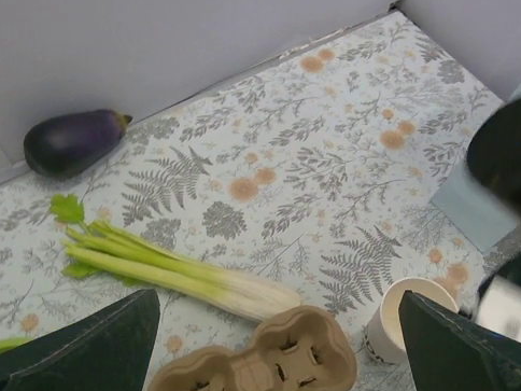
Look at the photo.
required jaw opening for the eggplant at pixel (62, 145): 7.4 centimetres
the eggplant at pixel (62, 145) max extent: 12.7 centimetres
